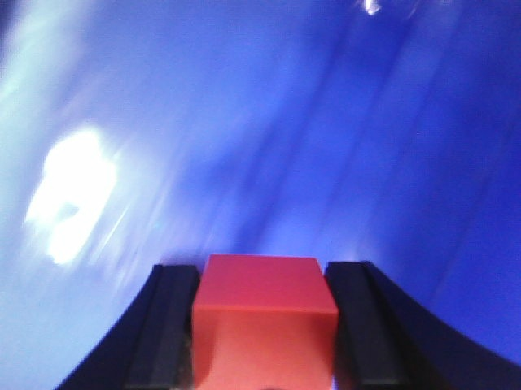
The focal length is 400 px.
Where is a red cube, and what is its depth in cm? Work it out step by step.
Location: (264, 322)
Edge pixels: (192, 322), (338, 322)
Span in pixels = 338 - 192 = 146 px
Physical span ≈ 3.2 cm
Depth = focal length · physical span / span in pixels = 400 · 3.2 / 146 = 8.8 cm
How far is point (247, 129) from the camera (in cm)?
24.5
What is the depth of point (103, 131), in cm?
23.2
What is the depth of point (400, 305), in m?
0.086
